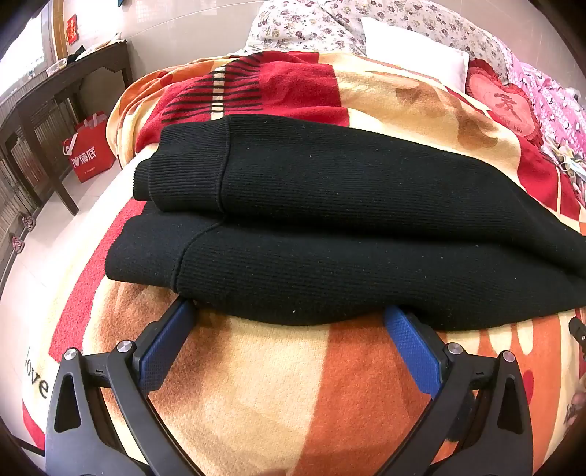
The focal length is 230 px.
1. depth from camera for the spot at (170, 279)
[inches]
Around 3.6 inches.
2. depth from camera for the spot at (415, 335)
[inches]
Around 3.1 inches.
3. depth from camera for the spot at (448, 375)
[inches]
Around 2.1 inches.
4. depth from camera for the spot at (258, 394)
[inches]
Around 3.4 inches.
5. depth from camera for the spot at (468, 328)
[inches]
Around 3.9 inches.
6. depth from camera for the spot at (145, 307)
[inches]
Around 4.2 inches.
